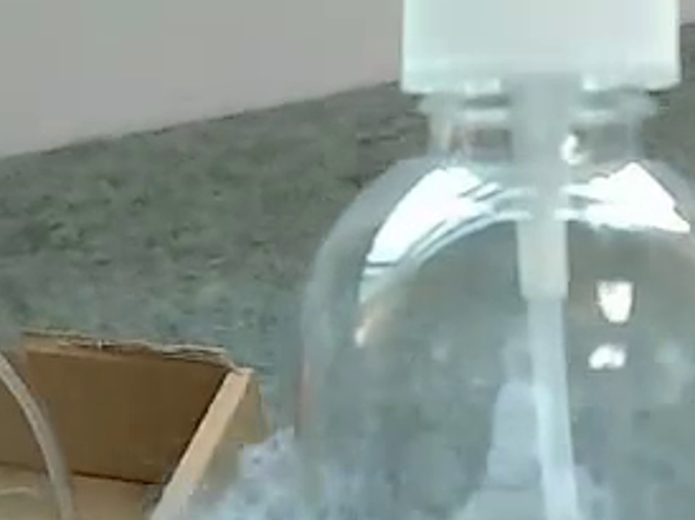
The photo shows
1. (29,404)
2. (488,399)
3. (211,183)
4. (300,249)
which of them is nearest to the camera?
(488,399)

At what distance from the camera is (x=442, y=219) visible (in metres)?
0.09

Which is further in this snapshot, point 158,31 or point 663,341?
point 158,31

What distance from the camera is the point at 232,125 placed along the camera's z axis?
0.43m

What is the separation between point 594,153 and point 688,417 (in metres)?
0.02

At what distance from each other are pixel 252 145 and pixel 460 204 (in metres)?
0.34

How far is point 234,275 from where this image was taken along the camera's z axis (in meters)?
0.35

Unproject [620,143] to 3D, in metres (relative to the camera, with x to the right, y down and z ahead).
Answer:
(0.022, -0.009, 0.091)

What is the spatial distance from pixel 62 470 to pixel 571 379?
19.7 cm

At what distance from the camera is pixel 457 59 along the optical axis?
89 mm

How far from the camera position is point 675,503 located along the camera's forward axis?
0.284 feet

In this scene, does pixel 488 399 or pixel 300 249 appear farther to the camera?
pixel 300 249

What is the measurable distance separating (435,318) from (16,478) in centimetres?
21.5

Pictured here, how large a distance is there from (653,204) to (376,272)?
0.074 feet

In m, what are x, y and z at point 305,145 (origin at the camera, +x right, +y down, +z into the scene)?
(-0.015, -0.040, 0.413)

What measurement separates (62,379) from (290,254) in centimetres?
10.8

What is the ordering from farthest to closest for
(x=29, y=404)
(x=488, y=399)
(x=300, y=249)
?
1. (x=300, y=249)
2. (x=29, y=404)
3. (x=488, y=399)

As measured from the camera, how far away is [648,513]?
8.5 centimetres

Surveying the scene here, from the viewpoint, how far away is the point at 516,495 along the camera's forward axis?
8.2cm

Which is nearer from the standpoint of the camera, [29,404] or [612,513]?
[612,513]

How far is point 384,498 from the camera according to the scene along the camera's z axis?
0.280 ft

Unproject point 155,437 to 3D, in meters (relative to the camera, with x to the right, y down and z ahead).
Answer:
(-0.044, 0.041, 0.265)

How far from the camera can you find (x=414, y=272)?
3.37 inches
